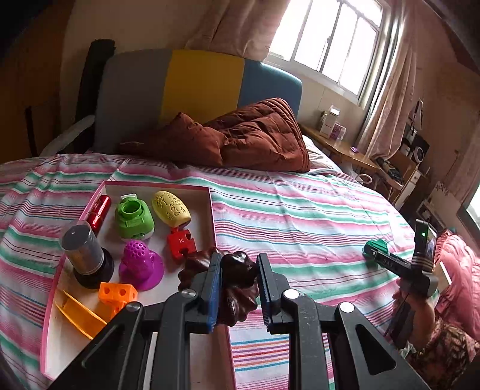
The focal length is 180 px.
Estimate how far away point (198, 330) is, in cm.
6.2
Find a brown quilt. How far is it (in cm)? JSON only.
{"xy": [259, 136], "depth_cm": 46.4}
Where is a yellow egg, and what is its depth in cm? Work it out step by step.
Position in the image: (169, 207)
Edge pixels: (159, 218), (181, 200)
Size in pixels = sqrt((181 - 159)**2 + (218 - 200)**2) = 28 px
Real size ~ 4.0 cm
Depth = focal length * real size / size in pixels = 180 * 4.0 / 28 = 25.7 cm
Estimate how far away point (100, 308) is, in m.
0.14
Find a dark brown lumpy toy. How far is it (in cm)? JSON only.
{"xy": [239, 293], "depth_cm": 10.7}
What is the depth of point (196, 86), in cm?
73.0
